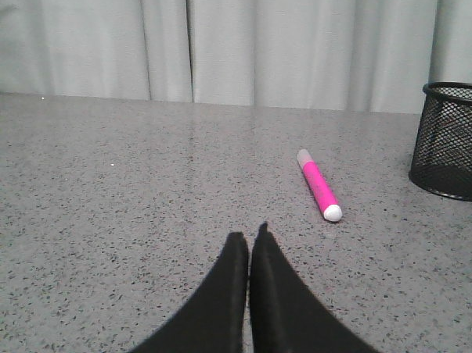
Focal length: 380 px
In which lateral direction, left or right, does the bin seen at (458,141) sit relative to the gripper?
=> right
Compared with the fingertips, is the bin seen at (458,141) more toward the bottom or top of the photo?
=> top
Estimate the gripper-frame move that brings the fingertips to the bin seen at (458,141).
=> 7.6 inches right, 1.8 inches down, 9.2 inches forward
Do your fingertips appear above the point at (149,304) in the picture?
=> yes
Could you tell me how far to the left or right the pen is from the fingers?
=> 2.6 inches right
